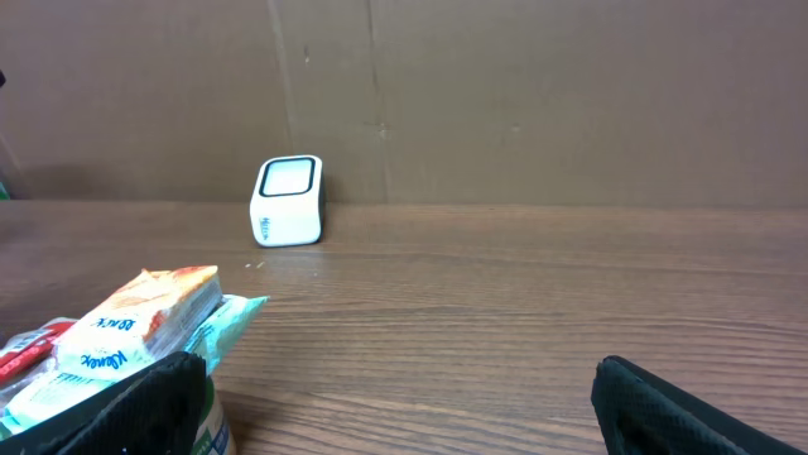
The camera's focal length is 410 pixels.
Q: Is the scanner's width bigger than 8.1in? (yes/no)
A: no
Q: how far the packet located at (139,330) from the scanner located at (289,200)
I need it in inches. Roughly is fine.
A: 14in
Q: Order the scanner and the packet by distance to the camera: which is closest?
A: the packet
